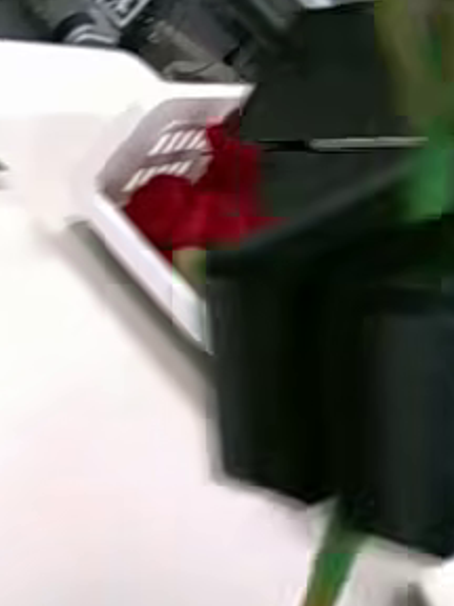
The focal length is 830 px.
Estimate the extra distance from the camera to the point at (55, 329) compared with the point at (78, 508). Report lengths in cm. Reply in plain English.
The distance from the camera to the point at (55, 329) minus the distance to the point at (78, 508) comes out to 9.8cm.
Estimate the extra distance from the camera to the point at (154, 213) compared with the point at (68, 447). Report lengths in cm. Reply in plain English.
The distance from the camera to the point at (154, 213) minus the distance to the point at (68, 447) comes out to 17.2cm.
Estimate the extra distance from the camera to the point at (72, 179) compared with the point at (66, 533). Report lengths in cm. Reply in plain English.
The distance from the camera to the point at (72, 179) minus the distance to the point at (66, 533) comes out to 20.4cm.
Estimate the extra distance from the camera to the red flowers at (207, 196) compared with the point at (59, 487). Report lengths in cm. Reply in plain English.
The distance from the camera to the red flowers at (207, 196) minus the distance to the point at (59, 487) comes out to 21.9cm.
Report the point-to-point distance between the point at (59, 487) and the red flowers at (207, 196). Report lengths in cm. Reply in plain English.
In the real scene, the point at (59, 487) and the red flowers at (207, 196) are separated by 29.8cm, point to point.
